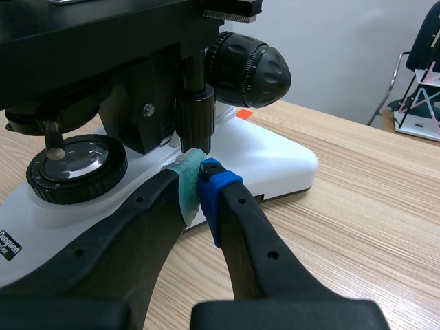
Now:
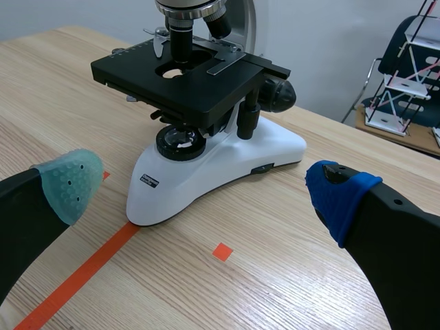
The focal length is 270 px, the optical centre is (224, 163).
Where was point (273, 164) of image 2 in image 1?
[262, 196]
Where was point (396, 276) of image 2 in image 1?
on the gripper
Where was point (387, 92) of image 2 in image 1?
[422, 90]
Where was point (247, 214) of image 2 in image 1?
[212, 292]
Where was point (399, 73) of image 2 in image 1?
[435, 66]
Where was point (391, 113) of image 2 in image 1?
[428, 115]
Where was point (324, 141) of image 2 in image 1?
[347, 153]
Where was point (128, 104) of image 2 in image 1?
hidden
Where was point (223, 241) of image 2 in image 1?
out of view
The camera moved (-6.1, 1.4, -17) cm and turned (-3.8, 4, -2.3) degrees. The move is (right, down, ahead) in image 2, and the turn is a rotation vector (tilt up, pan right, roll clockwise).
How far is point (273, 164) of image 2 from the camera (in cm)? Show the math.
Match in image 1: (262, 196)
Lens distortion: small
Without the rotation = (262, 196) rotated by (3.8, -4, 2.3) degrees = (242, 179)
Disparity in x = 242 − 273 = -31 px
Pixels from centre = 242 − 224 = 18 px
Depth = (focal length × move right − pixels from centre × move ahead) / disparity = (270 × (-6.1) − 18 × (-17)) / (-31) = (-1647 − (-306)) / (-31) = -1341 / (-31) = 43.3 cm
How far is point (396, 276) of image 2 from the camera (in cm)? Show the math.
Match in image 1: it moves with the camera, so can't triangulate
Depth by eye ≈ 7.5 cm
